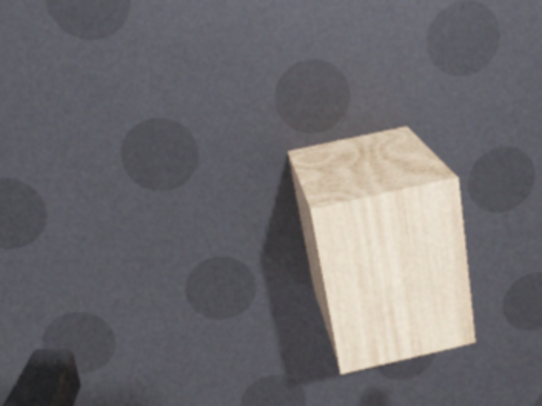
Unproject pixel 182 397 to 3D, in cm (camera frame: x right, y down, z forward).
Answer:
(-2.4, 5.4, 20.9)

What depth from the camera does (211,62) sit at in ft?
0.58

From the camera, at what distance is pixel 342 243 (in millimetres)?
153

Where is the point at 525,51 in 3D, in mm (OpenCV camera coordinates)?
(64, -38, 182)

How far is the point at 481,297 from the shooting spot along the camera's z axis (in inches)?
8.15

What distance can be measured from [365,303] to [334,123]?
0.160 feet

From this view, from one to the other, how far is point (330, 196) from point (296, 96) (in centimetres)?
3.7

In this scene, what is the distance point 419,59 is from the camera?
181mm

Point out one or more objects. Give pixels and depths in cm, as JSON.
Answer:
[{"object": "block", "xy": [384, 246], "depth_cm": 15.4}]

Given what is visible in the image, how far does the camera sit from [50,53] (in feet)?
0.56

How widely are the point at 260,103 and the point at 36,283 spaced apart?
7.3cm

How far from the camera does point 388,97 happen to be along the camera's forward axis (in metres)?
0.18

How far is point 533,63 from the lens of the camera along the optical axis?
0.603ft

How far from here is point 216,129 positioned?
0.18 meters
